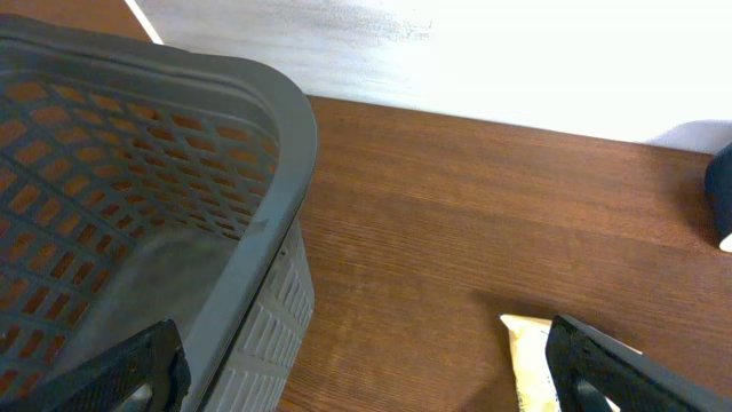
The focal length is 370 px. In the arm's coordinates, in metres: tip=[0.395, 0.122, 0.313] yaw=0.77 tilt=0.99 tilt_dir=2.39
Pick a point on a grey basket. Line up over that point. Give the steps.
Grey basket: pixel (158, 136)
Going straight down, the gripper lands at: (389, 401)
Error right in the image ≈ -0.173 m
Error up in the image ≈ 0.173 m
Image right, in the arm's axes = (cos(yaw), sin(yaw)) = (cos(0.77), sin(0.77)) = (0.718, 0.696)
Image up, in the arm's axes = (-sin(yaw), cos(yaw)) = (-0.696, 0.718)
Move = error right × image right + error up × image up = -0.173 × (0.718, 0.696) + 0.173 × (-0.696, 0.718) = (-0.245, 0.004) m
Target = tip + move = (0.395, 0.122) + (-0.245, 0.004) = (0.150, 0.126) m
Length of the move = √((-0.245)² + 0.004²) = 0.245 m
Already lined up (within 0.02 m)? 0.245 ≥ 0.02, so no
